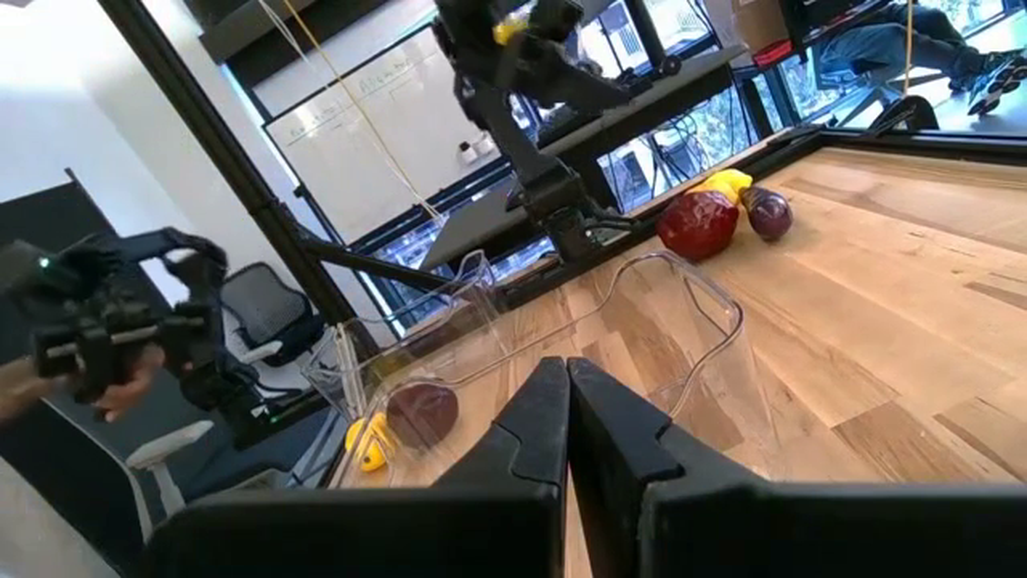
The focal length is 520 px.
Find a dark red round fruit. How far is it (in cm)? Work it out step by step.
Position in the image: (422, 410)
Endpoints: (387, 415), (456, 415)
Size in pixels = 456 - 387 = 69 px
Physical size: about 7.0 cm
Depth = focal length * physical size / size in pixels = 520 * 7.0 / 69 = 52.8 cm
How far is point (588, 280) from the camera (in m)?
0.73
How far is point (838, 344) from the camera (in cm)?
36.2
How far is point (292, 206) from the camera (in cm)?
329.8
